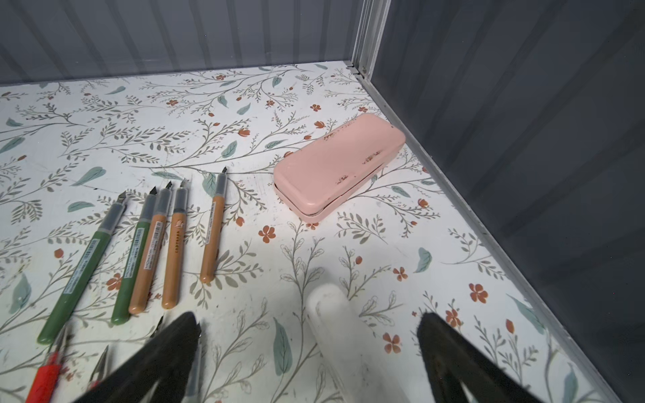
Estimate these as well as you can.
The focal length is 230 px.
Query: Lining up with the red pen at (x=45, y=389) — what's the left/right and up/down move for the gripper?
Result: left by 17.0 cm, down by 7.8 cm
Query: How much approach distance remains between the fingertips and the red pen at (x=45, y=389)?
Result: approx. 1.3 cm
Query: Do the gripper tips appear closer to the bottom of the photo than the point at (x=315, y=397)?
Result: no
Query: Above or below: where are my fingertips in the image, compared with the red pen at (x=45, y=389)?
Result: above
